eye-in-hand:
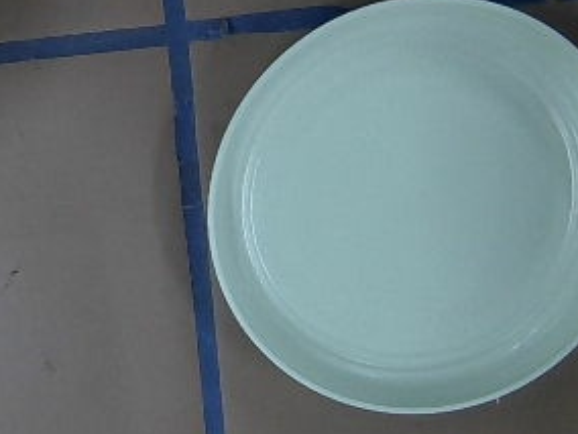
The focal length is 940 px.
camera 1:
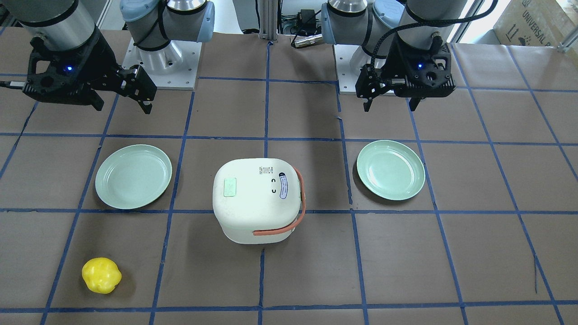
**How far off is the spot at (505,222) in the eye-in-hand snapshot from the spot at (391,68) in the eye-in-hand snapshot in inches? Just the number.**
3.8

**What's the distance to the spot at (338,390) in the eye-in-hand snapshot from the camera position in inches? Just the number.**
18.8

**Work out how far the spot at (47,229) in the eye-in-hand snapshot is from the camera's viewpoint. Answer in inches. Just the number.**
18.3

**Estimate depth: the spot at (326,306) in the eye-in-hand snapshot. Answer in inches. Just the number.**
18.8

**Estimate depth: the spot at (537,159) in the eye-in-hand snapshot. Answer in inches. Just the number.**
18.6

